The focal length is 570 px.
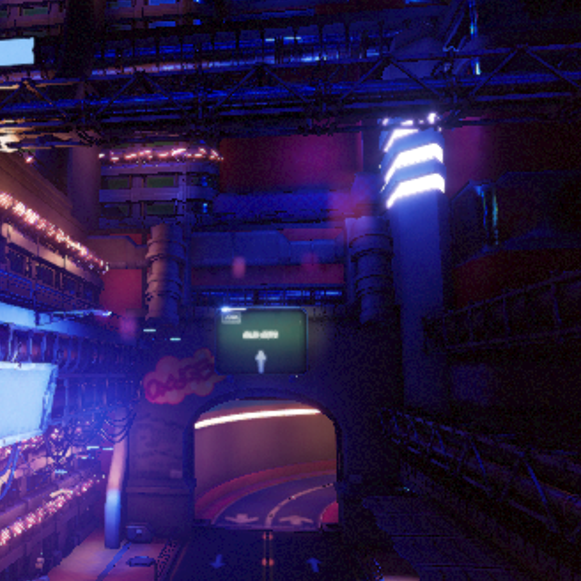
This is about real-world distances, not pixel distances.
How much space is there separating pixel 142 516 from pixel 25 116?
111 feet

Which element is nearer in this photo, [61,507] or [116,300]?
[61,507]

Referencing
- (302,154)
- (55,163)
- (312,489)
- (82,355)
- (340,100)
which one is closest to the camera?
(340,100)

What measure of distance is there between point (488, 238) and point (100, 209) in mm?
38244

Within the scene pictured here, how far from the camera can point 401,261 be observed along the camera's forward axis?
4813cm

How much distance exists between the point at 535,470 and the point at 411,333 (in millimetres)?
24854

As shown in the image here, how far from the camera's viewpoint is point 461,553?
2547 cm

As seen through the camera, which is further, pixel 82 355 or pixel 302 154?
pixel 302 154

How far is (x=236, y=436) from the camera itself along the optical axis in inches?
2623

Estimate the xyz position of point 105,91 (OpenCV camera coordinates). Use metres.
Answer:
(-20.99, -22.39, 60.90)

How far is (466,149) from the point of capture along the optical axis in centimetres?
4248

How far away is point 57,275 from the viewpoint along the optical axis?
38816mm

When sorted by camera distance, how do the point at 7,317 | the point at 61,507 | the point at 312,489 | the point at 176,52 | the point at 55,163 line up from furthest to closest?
the point at 312,489 → the point at 176,52 → the point at 55,163 → the point at 61,507 → the point at 7,317

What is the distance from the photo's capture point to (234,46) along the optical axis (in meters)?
56.0

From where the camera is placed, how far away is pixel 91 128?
925 inches

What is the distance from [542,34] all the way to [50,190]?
36730 mm

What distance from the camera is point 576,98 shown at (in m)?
25.1

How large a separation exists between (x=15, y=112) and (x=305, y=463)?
6403cm

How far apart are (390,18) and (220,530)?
4950 cm

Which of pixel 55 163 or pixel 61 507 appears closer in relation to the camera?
pixel 61 507

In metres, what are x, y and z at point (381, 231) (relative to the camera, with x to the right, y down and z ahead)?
(6.64, -4.66, 46.35)

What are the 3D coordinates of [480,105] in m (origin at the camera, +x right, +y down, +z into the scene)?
(7.55, -7.66, 25.25)

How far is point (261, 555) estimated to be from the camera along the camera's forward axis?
42.2 m
